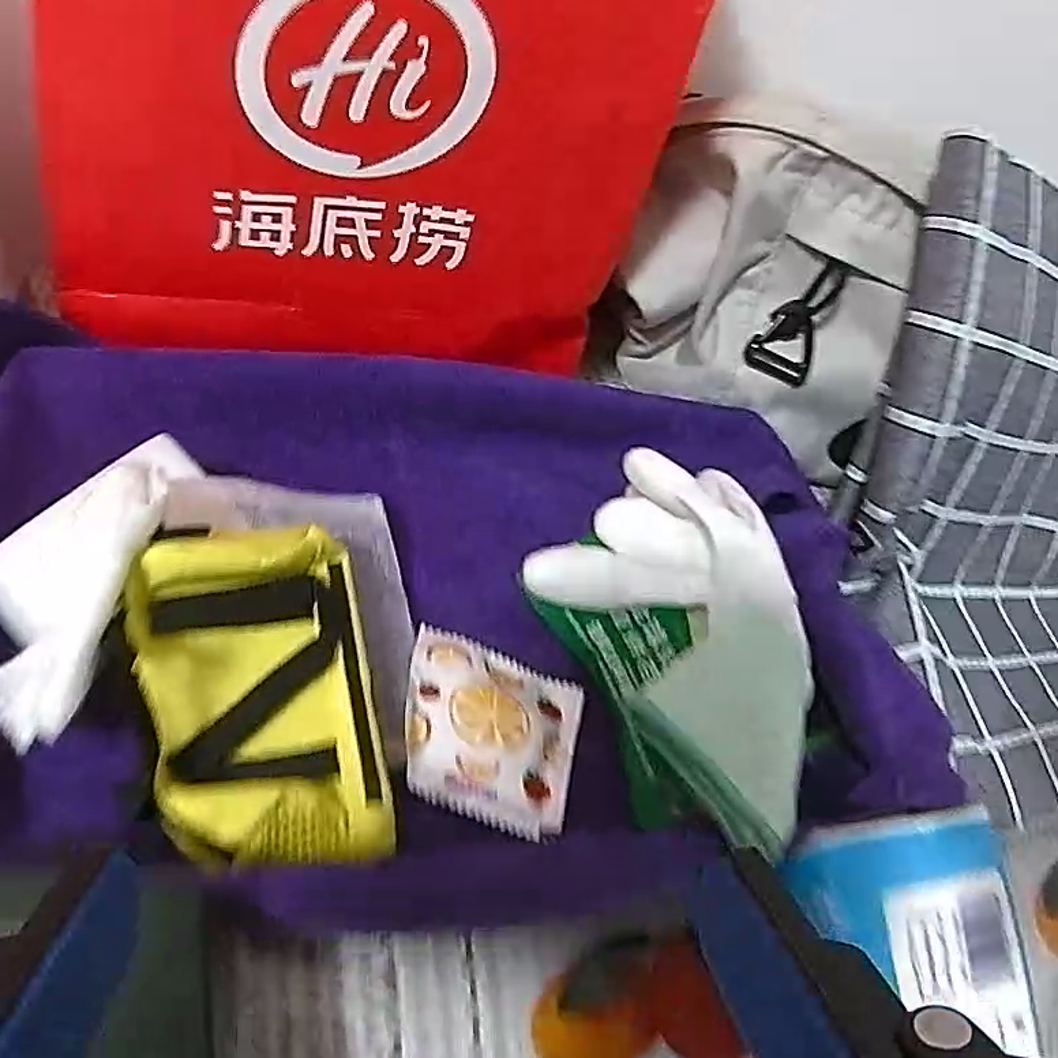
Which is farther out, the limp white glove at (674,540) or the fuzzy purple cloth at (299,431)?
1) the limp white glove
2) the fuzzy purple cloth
2)
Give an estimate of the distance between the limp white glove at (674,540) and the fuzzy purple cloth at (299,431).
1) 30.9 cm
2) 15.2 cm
2)
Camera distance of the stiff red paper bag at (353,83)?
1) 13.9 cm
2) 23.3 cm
2)
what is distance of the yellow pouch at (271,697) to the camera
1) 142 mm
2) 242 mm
2)
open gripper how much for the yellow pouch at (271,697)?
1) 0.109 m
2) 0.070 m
2)
